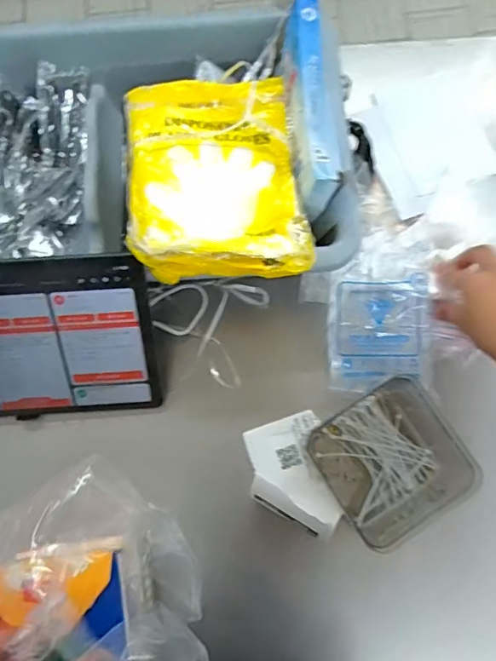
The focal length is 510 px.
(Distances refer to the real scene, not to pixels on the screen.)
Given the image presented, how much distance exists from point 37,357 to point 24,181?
198 mm

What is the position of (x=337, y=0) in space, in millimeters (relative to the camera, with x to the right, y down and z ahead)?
(312, -1158, 1774)

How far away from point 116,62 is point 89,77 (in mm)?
40

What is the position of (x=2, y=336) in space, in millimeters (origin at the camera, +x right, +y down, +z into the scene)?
(-231, 5, 475)

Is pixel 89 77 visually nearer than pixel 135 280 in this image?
No

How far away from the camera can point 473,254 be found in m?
0.511

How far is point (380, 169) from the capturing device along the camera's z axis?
57.1 centimetres

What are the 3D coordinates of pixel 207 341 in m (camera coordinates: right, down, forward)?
(-0.042, 0.012, 0.525)

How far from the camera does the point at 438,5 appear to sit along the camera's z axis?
1723mm

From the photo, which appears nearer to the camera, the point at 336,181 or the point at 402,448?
the point at 336,181

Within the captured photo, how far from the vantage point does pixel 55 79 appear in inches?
21.81

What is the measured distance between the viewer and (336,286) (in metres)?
0.511

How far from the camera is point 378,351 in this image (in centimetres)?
51.2

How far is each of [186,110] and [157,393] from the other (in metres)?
0.275

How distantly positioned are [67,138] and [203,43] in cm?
17.9

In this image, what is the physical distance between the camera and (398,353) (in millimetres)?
509

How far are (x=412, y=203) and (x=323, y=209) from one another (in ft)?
0.545

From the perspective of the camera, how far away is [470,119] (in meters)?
0.590

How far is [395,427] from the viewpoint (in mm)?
501

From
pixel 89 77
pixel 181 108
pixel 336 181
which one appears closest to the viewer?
pixel 336 181

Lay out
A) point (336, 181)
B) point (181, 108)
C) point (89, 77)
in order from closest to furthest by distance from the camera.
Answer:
point (336, 181) < point (181, 108) < point (89, 77)

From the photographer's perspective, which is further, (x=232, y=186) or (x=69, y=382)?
(x=69, y=382)

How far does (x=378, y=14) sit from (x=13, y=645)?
200.4 cm
